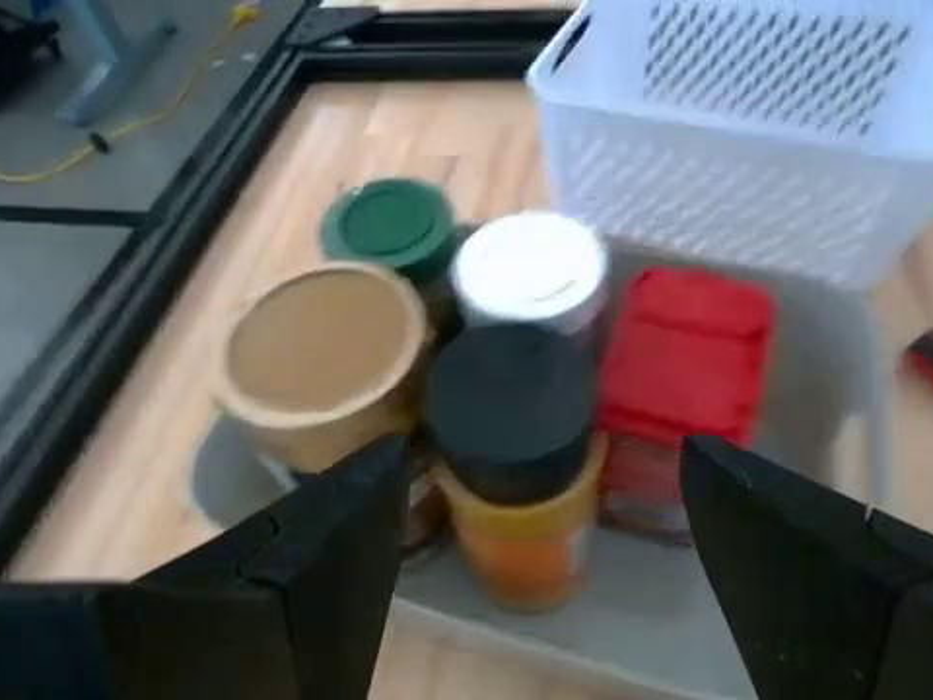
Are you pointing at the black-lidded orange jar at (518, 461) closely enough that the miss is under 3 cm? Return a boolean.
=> True
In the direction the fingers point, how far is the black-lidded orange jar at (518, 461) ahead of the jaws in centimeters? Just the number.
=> 3.3
